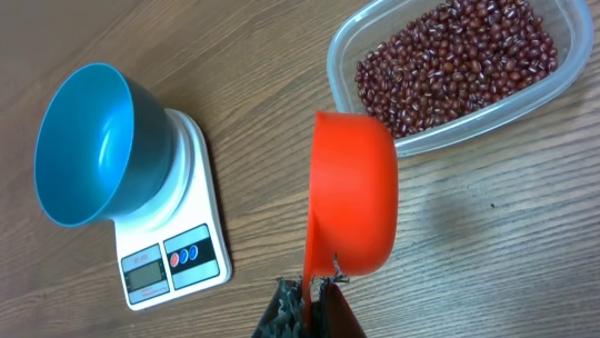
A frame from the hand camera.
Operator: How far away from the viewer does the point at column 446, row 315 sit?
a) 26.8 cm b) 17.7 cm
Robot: a)
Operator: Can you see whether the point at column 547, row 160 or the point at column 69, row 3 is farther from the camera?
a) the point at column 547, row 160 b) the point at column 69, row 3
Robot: b)
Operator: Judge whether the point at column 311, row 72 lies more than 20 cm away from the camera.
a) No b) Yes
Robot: b)
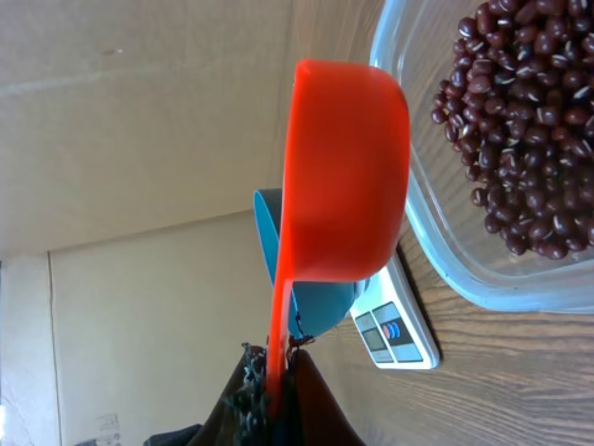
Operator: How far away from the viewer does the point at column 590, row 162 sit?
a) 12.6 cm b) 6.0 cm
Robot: a)
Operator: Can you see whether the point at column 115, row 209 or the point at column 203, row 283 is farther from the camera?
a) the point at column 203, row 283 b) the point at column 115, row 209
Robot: a)
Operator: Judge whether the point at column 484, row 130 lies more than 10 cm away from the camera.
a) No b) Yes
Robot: b)
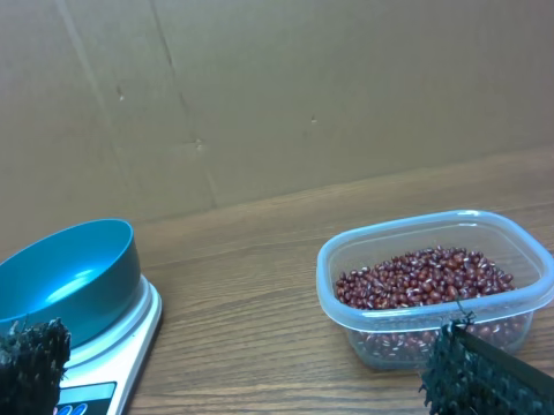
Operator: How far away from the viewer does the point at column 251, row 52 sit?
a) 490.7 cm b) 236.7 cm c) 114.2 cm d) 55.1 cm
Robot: d)
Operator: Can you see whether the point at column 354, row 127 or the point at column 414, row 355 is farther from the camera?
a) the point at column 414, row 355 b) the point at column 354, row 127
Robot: b)
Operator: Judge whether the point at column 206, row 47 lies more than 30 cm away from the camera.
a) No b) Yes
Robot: b)
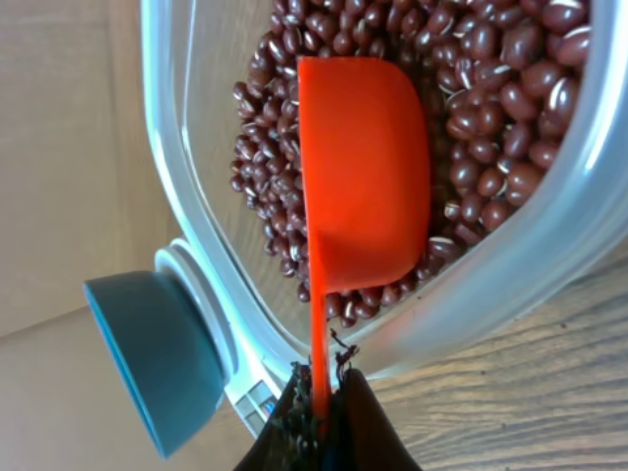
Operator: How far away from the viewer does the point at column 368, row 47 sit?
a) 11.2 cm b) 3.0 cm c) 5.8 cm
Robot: a)
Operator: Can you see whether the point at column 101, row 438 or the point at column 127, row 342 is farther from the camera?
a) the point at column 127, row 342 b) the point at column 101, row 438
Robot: b)
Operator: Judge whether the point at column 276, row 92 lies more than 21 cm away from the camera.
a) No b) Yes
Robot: a)
